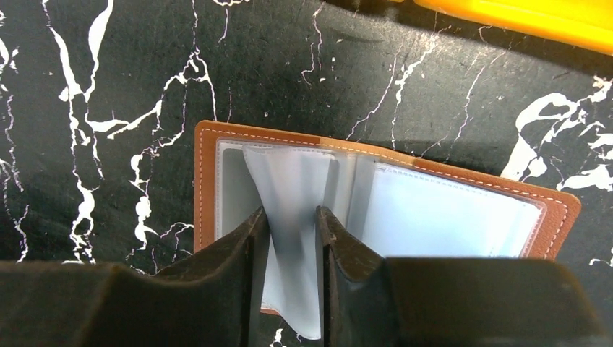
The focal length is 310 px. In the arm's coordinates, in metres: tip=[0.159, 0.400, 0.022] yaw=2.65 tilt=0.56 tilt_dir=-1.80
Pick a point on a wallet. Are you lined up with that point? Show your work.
Wallet: pixel (422, 207)
Going straight down, the gripper lands at: (290, 213)
Error right in the picture ≈ 0.061 m
Error up in the picture ≈ 0.004 m
Picture right, in the arm's axes = (cos(yaw), sin(yaw)) = (cos(2.65), sin(2.65)) = (-0.882, 0.472)
Picture up, in the arm's axes = (-sin(yaw), cos(yaw)) = (-0.472, -0.882)
Move = error right · picture right + error up · picture up = 0.061 · (-0.882, 0.472) + 0.004 · (-0.472, -0.882) = (-0.056, 0.025) m
Goal = tip + move = (0.159, 0.400) + (-0.056, 0.025) = (0.103, 0.425) m
Length of the move = √((-0.056)² + 0.025²) = 0.061 m
Lined up (within 0.02 m)? 0.061 ≥ 0.02, so no
